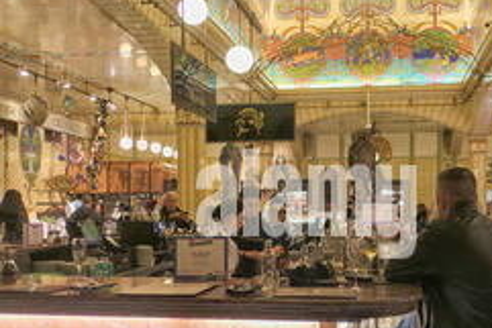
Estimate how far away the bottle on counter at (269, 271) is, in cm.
283.6
